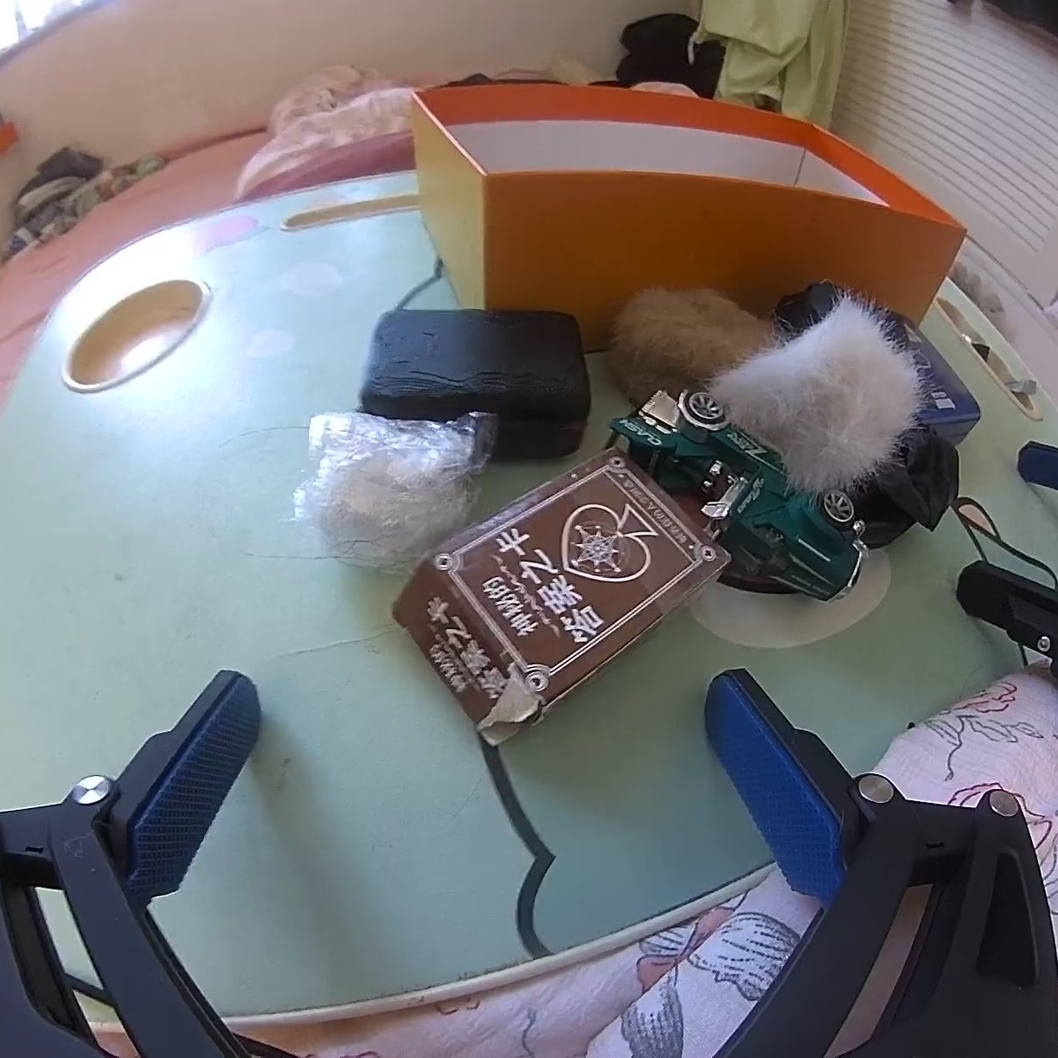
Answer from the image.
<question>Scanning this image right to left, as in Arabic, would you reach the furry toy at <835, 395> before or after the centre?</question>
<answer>before</answer>
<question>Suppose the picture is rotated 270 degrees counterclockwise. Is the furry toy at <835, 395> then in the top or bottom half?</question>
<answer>bottom</answer>
